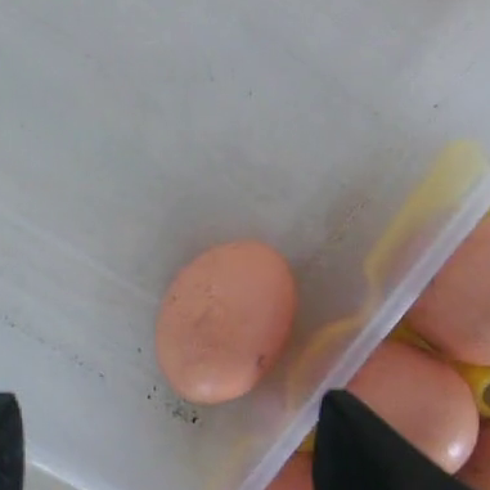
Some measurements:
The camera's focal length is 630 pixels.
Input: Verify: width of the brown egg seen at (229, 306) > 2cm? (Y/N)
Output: Y
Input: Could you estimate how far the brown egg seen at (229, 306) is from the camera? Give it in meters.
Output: I'd say 0.187m.
